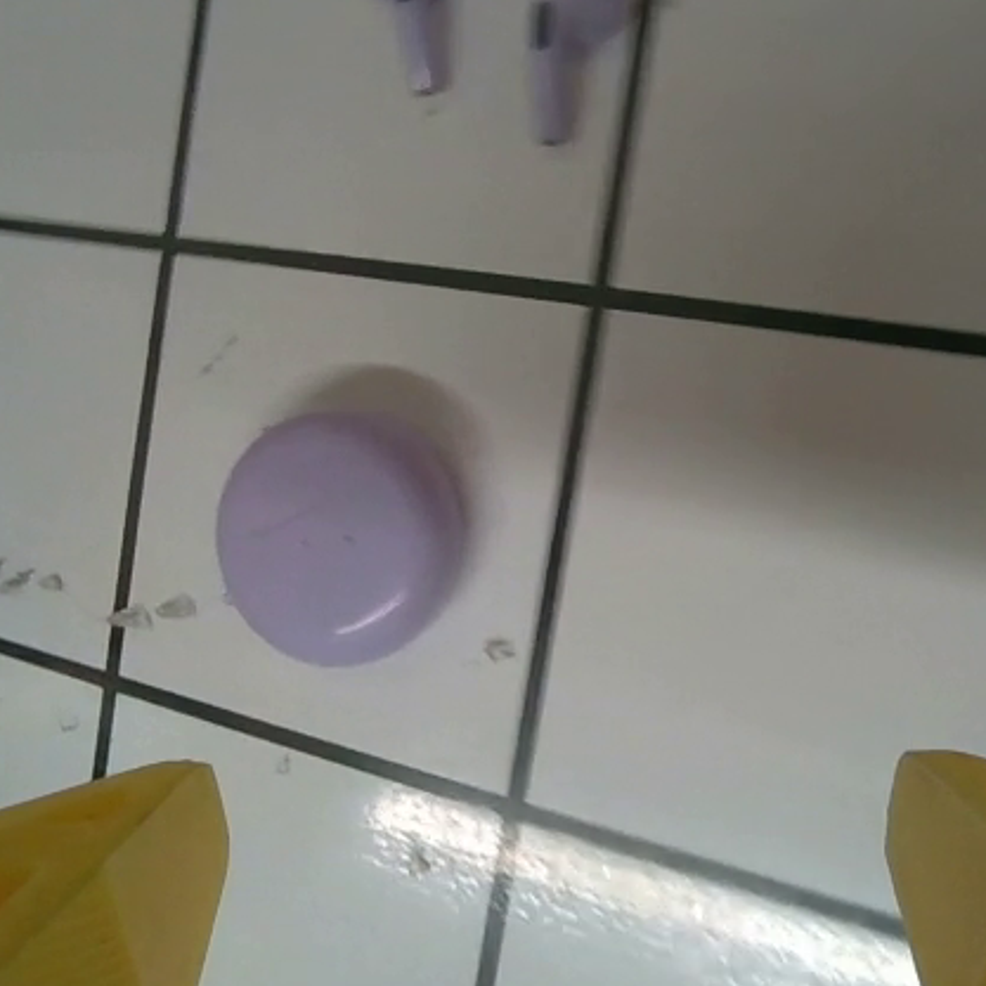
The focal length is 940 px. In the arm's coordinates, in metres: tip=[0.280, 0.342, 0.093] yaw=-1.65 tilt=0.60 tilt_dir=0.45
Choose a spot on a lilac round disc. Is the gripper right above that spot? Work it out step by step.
Lilac round disc: pixel (341, 523)
Where the gripper would land: (697, 665)
Gap right in the picture ~ -0.062 m
Gap up in the picture ~ 0.027 m
Picture right, in the arm's axes = (cos(yaw), sin(yaw)) = (cos(-1.65), sin(-1.65)) = (-0.079, -0.997)
Picture up, in the arm's axes = (-sin(yaw), cos(yaw)) = (0.997, -0.079)
Move = gap right * picture right + gap up * picture up = -0.062 * (-0.079, -0.997) + 0.027 * (0.997, -0.079) = (0.032, 0.060) m
New position = tip + move = (0.280, 0.342) + (0.032, 0.060) = (0.312, 0.402) m
Length of the move = sqrt(0.032**2 + 0.060**2) = 0.068 m
Lined up (within 0.02 m)? 0.068 >= 0.02, so no
